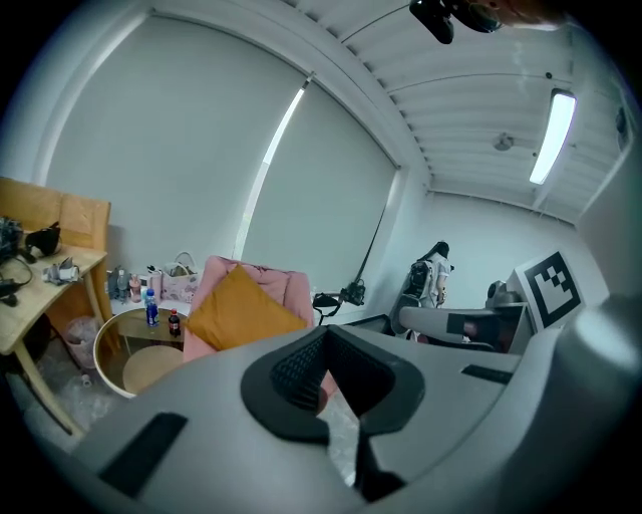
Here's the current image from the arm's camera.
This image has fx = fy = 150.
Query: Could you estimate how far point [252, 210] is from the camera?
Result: It's about 1.07 metres away.
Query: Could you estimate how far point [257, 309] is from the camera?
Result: It's about 0.65 metres away.
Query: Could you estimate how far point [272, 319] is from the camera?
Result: It's about 0.67 metres away.
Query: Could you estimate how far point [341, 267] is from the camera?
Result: It's about 1.91 metres away.
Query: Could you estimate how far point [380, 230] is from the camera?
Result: It's about 2.12 metres away.
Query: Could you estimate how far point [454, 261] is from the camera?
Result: It's about 2.09 metres away.
